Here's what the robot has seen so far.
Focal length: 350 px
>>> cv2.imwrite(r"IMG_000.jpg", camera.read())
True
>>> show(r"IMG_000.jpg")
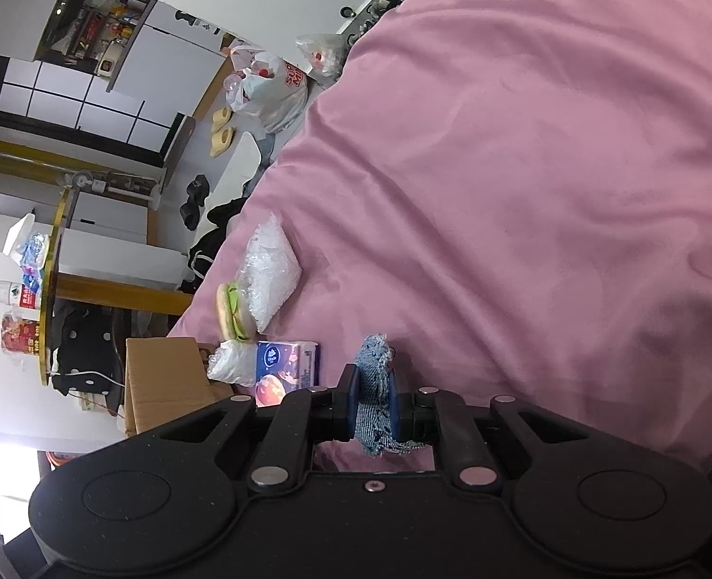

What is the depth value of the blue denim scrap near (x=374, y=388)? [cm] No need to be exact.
13 centimetres
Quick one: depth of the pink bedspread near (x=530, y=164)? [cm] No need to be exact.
13 centimetres
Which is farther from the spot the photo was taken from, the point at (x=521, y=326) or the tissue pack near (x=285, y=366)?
the tissue pack near (x=285, y=366)
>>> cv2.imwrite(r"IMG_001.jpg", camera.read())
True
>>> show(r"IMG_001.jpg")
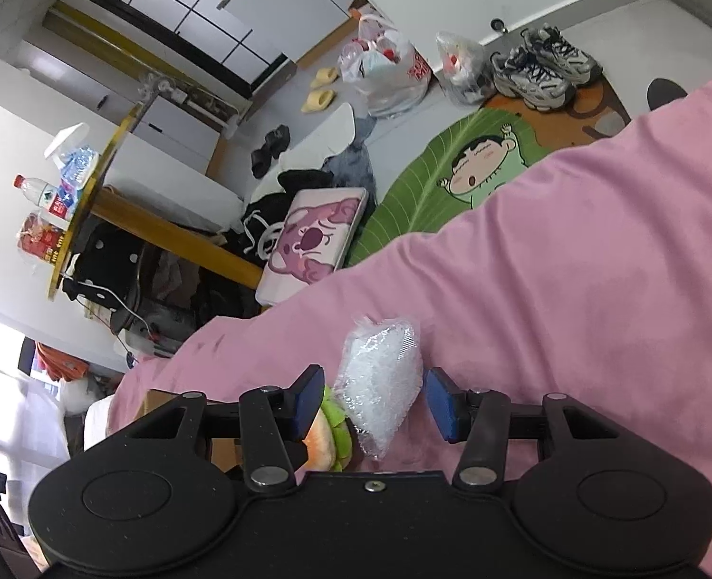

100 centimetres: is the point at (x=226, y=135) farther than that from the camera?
yes
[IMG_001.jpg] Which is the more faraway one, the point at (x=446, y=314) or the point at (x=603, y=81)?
the point at (x=603, y=81)
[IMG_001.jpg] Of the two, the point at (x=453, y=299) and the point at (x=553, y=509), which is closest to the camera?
the point at (x=553, y=509)
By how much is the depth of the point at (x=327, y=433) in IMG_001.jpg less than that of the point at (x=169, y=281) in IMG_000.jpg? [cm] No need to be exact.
136 centimetres
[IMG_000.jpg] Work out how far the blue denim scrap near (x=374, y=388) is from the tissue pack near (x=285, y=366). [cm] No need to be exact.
11 centimetres
